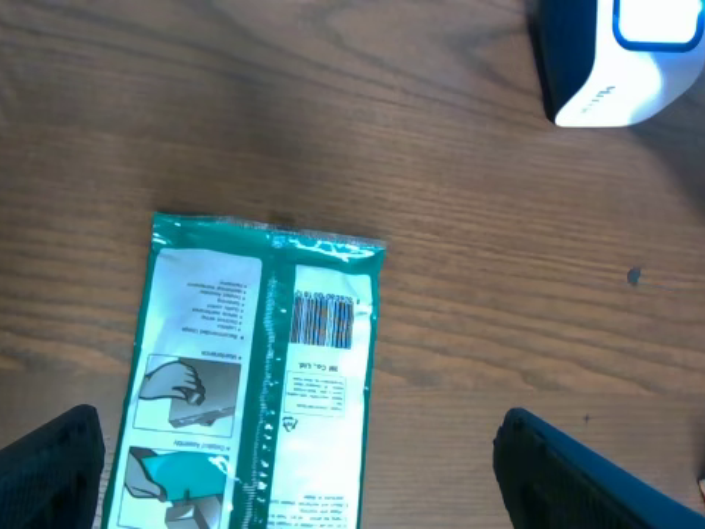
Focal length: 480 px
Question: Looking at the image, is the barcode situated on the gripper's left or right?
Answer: Right.

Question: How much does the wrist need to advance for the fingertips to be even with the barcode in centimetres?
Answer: 16.7 cm.

